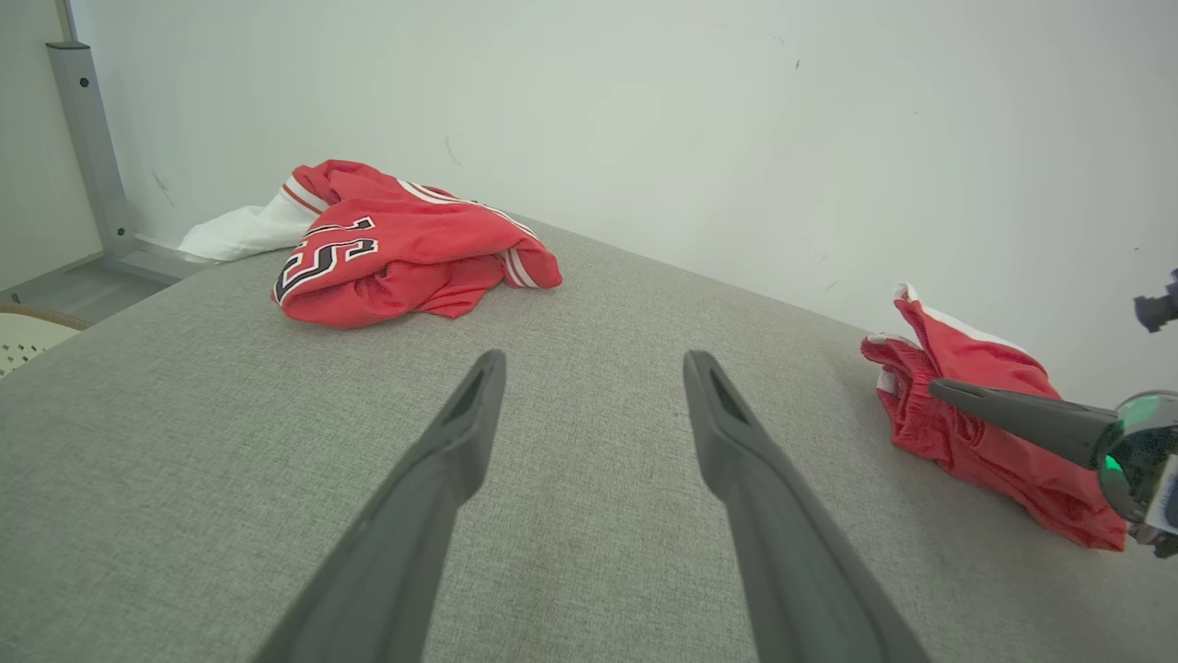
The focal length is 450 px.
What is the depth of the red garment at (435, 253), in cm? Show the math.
Actual size ≈ 16.3 cm
Opposite edges: (302, 239), (557, 267)
Size in pixels = √((557 - 302)² + (267 - 239)²) = 257 px
Distance from the camera = focal length · actual size / size in pixels = 450 · 16.3 / 257 = 28.5 cm
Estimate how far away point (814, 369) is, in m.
0.359
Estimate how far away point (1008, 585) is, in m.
0.236
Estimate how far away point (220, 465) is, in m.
0.193
